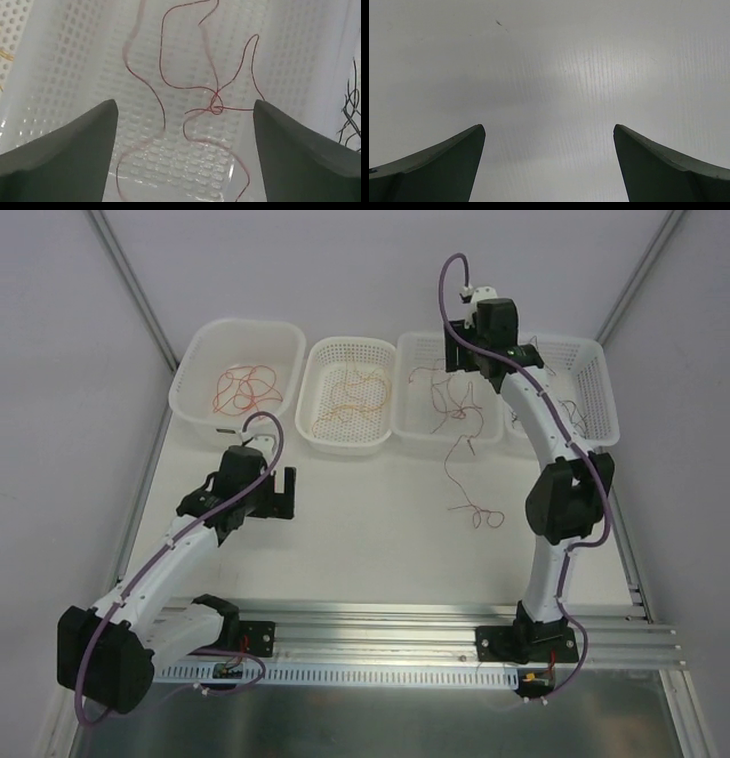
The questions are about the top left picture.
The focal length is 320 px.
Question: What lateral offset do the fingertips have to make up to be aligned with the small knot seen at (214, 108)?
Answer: Right by 3.5 centimeters.

